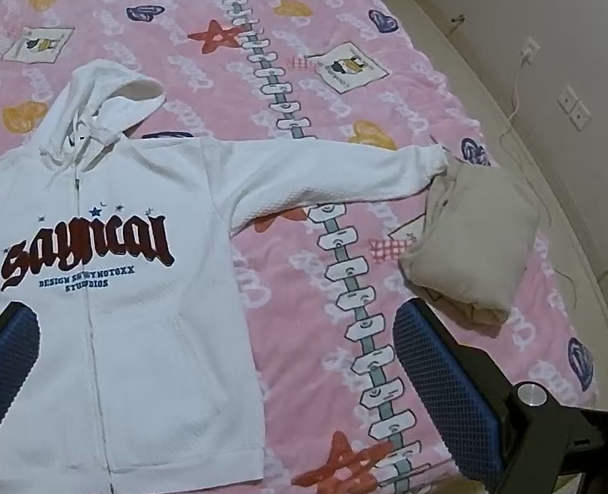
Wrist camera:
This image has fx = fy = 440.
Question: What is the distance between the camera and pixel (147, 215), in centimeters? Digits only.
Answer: 78.6

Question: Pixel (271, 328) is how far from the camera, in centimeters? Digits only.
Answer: 73.5

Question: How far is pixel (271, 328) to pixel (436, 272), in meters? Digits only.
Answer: 0.309

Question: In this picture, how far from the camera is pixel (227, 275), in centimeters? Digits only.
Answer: 76.2

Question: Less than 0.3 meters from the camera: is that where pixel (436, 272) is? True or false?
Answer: false

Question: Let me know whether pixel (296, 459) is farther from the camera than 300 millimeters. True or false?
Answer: true

